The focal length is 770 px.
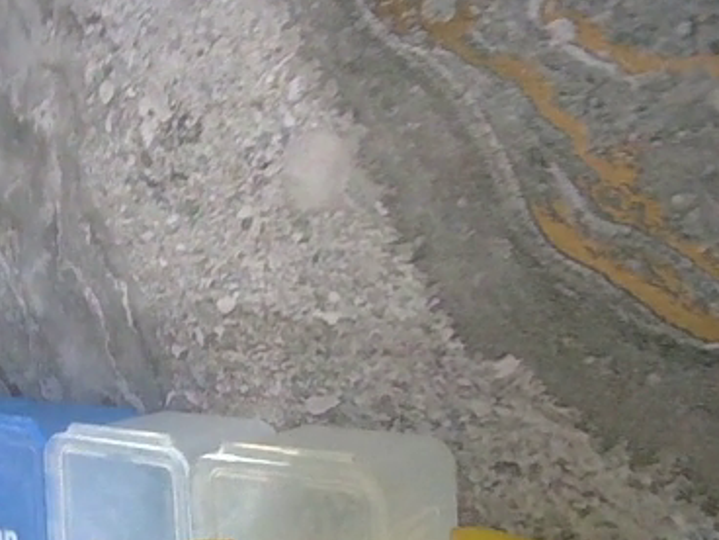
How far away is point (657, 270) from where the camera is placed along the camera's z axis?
0.289 feet

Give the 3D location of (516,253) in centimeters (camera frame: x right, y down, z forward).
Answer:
(2.0, -0.2, 9.7)

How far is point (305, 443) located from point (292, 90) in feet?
0.17

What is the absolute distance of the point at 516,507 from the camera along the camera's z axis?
9.8 cm

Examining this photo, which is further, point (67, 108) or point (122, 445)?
point (67, 108)

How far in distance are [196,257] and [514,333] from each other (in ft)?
0.18

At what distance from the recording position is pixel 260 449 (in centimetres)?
9.7

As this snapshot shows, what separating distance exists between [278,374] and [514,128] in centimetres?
5.1

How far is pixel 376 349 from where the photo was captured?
10.8cm

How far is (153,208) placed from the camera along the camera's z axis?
0.425 ft

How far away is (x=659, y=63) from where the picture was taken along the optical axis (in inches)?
3.44

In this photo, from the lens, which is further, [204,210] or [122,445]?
[204,210]

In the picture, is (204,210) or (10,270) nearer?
(204,210)

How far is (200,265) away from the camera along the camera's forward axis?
0.12 meters

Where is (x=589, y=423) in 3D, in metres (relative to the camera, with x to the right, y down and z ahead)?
(0.028, 0.019, 0.093)

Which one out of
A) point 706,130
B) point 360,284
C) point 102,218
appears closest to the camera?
point 706,130

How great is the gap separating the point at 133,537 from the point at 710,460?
0.239 feet

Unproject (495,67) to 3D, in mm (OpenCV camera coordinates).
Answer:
(17, -26, 97)

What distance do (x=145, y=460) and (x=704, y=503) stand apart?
6.8cm

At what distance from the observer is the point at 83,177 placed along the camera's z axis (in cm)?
13.9

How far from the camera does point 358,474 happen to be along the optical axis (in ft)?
0.30

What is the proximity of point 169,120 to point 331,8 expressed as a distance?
35mm

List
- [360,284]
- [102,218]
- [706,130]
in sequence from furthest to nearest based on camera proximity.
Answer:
[102,218] → [360,284] → [706,130]
